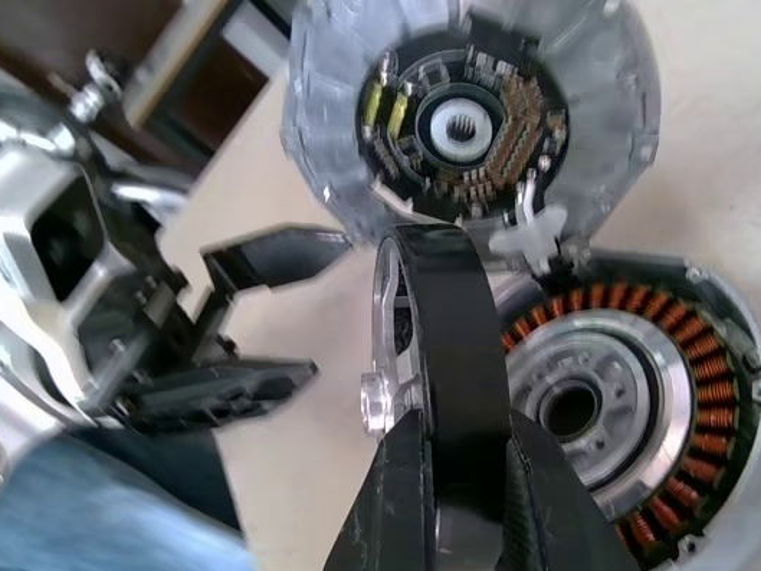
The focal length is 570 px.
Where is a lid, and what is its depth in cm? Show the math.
Position in the image: (501, 118)
Opposite edges: (282, 135), (658, 135)
Size in the image = 658 − 282 = 376 px
Actual size ≈ 8.6 cm
Distance from the camera = focal length × actual size ÷ size in the image = 570 × 8.6 ÷ 376 = 13.0 cm
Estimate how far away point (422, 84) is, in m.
0.13
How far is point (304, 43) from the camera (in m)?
0.12
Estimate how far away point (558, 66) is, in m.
0.12
